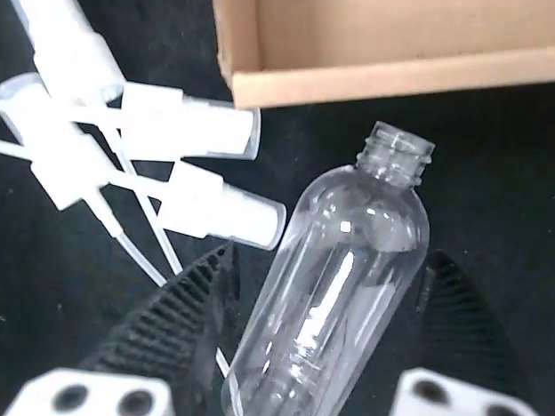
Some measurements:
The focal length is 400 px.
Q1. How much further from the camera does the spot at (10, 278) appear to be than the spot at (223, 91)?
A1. Roughly 3.0 cm farther from the camera.

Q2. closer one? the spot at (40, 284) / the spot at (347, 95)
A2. The spot at (347, 95), I think.

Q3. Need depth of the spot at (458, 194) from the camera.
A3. Close to 14.2 cm.

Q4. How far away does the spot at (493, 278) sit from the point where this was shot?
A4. Roughly 15.2 cm.

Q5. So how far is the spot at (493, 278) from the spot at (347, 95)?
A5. 10.0 cm or so.

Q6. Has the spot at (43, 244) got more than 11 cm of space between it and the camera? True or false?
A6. true

